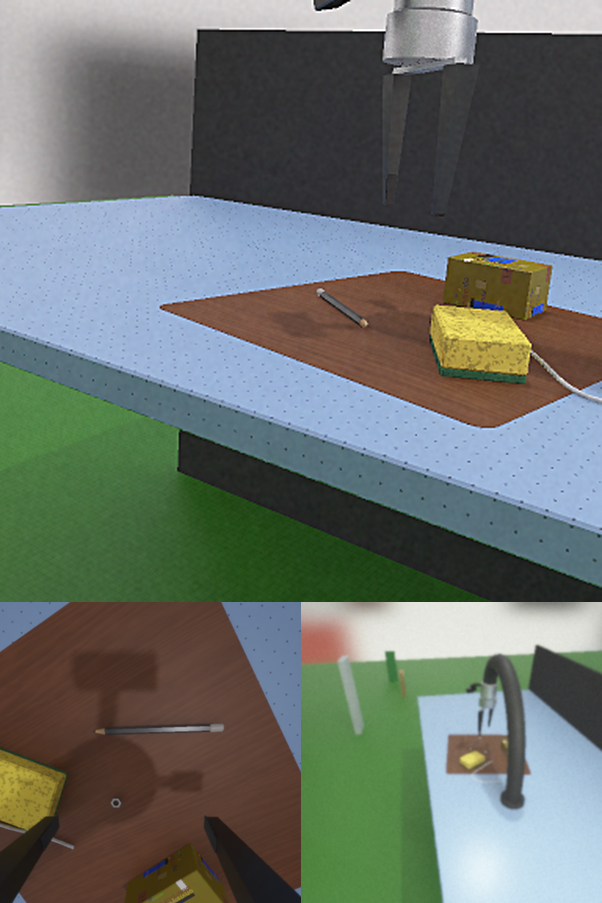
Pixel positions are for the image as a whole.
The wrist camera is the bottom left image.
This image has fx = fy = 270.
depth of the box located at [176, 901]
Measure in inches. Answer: 9.8 in.
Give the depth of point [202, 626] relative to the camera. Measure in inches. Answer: 9.8 in.
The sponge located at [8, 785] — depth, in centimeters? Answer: 24.9 cm.
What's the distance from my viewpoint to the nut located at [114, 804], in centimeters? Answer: 28.0 cm.
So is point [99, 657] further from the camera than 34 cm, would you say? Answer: No.
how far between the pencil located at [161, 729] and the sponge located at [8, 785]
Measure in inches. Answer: 6.2 in.
